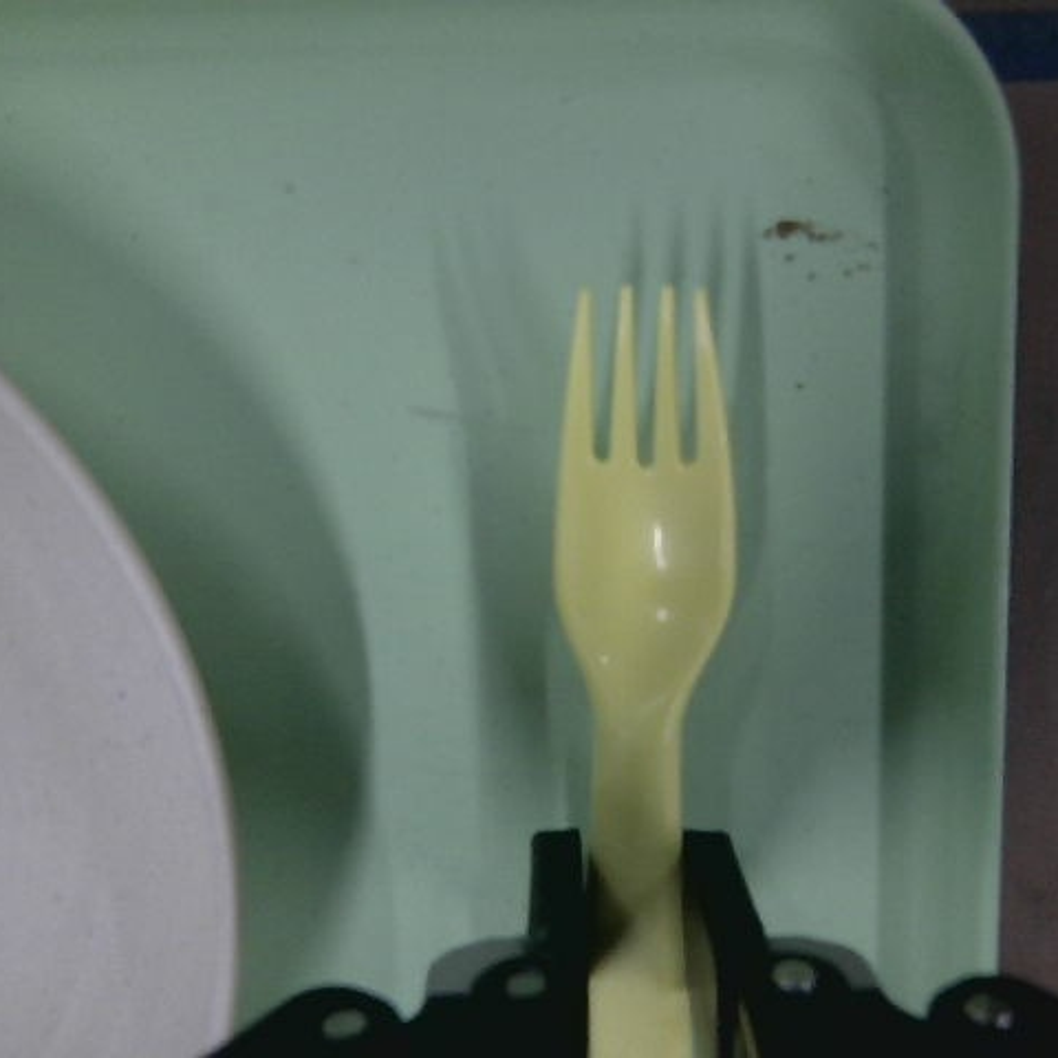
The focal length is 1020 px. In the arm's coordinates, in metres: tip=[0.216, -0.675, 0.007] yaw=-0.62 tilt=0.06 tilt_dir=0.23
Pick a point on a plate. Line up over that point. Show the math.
Plate: pixel (38, 865)
Going straight down, the gripper lands at: (632, 900)
Offset right in the picture ≈ -0.092 m
Offset up in the picture ≈ 0.008 m
Picture right, in the arm's axes = (cos(yaw), sin(yaw)) = (cos(-0.62), sin(-0.62)) = (0.814, -0.581)
Picture up, in the arm's axes = (-sin(yaw), cos(yaw)) = (0.581, 0.814)
Move = offset right · picture right + offset up · picture up = -0.092 · (0.814, -0.581) + 0.008 · (0.581, 0.814) = (-0.070, 0.060) m
Goal = tip + move = (0.216, -0.675) + (-0.070, 0.060) = (0.146, -0.615) m
Length of the move = √((-0.070)² + 0.060²) = 0.092 m
Lined up before the move (within 0.02 m)? 0.092 ≥ 0.02, so no
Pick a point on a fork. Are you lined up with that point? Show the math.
Fork: pixel (646, 527)
Going straight down, the gripper lands at: (632, 900)
Offset right in the picture ≈ 0.002 m
Offset up in the picture ≈ 0.059 m
Picture right, in the arm's axes = (cos(yaw), sin(yaw)) = (cos(-0.62), sin(-0.62)) = (0.814, -0.581)
Picture up, in the arm's axes = (-sin(yaw), cos(yaw)) = (0.581, 0.814)
Move = offset right · picture right + offset up · picture up = 0.002 · (0.814, -0.581) + 0.059 · (0.581, 0.814) = (0.036, 0.047) m
Goal = tip + move = (0.216, -0.675) + (0.036, 0.047) = (0.252, -0.628) m
Length of the move = √(0.036² + 0.047²) = 0.059 m
Lined up (within 0.02 m)? 0.059 ≥ 0.02, so no
